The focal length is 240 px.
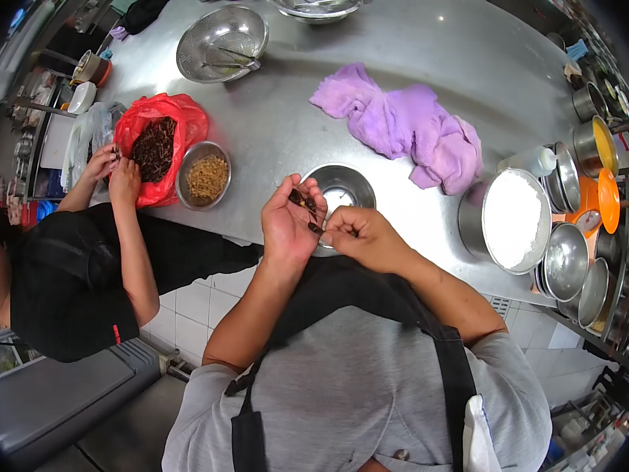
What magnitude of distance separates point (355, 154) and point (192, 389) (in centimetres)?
51.3

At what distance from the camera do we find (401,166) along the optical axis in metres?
0.476

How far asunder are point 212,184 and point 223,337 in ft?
1.119

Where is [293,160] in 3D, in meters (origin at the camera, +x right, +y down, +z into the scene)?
(-0.044, -0.161, 0.501)

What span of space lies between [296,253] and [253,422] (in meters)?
0.227

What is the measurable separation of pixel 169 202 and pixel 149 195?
0.068 metres

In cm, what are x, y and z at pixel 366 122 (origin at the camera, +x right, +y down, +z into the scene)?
(10.4, -22.6, 43.7)

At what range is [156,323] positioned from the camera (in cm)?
156.3

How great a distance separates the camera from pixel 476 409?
0.129 metres

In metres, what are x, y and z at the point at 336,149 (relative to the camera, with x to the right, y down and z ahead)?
(0.046, -0.182, 0.488)

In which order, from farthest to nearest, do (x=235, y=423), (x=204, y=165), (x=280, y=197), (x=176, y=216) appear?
(x=176, y=216) → (x=204, y=165) → (x=280, y=197) → (x=235, y=423)

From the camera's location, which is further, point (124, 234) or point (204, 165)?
point (204, 165)

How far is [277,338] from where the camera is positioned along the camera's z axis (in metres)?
0.266

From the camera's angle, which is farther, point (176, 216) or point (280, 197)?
point (176, 216)

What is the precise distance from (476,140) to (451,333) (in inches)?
16.08

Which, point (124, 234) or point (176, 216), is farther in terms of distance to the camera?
point (176, 216)

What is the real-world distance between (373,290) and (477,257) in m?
0.349

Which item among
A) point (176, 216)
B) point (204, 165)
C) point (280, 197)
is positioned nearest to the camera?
point (280, 197)

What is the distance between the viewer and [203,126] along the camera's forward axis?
50.7cm

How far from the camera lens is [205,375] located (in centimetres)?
28.1

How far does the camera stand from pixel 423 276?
293 millimetres

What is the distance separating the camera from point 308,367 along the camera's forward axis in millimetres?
208

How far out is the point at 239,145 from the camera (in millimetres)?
519
